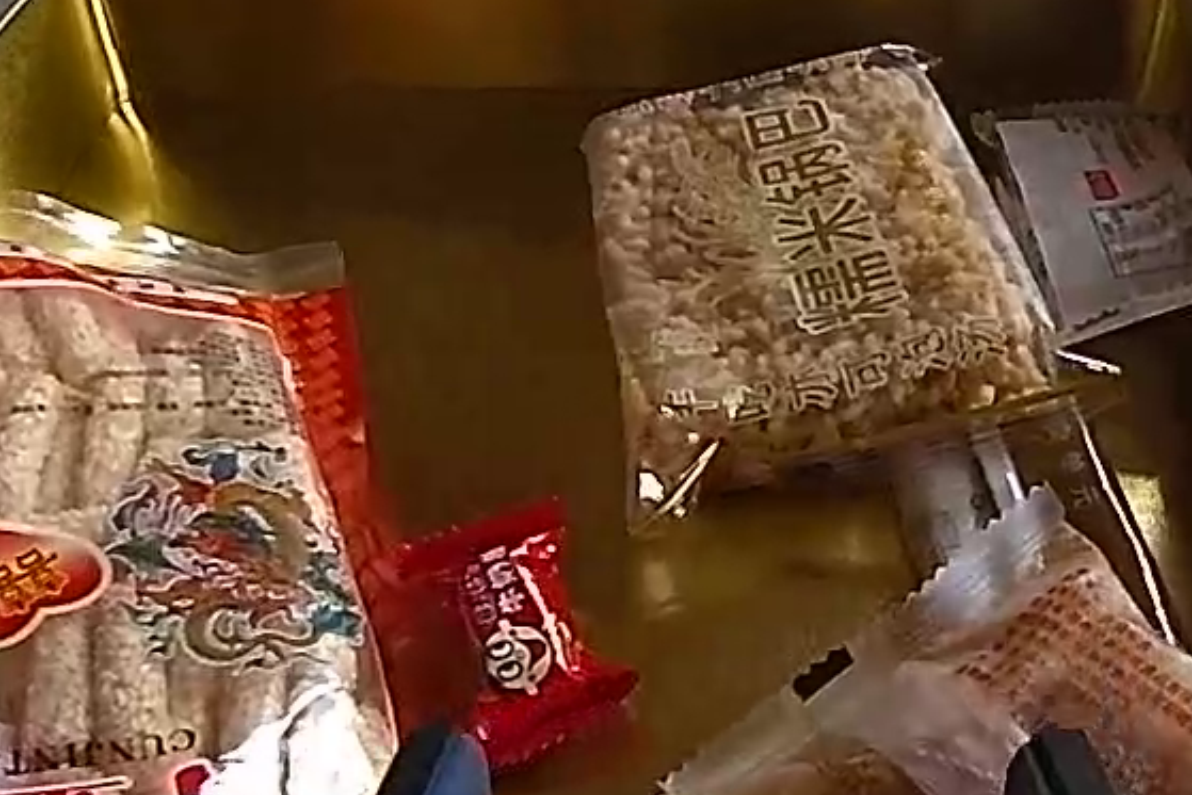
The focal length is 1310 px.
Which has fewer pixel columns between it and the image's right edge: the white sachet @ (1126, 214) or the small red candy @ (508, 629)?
The white sachet
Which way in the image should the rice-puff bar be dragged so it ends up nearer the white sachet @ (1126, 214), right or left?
Right
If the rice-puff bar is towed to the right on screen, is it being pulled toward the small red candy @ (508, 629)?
No
